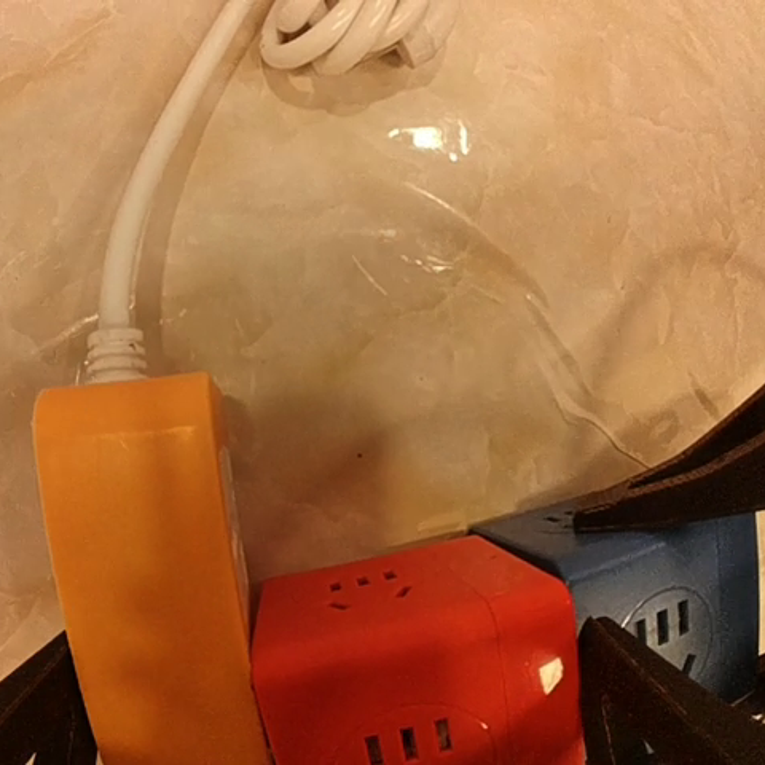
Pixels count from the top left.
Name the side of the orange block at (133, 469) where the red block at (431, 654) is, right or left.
right
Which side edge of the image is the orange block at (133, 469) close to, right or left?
left
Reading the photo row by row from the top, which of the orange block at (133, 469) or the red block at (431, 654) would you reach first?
the orange block
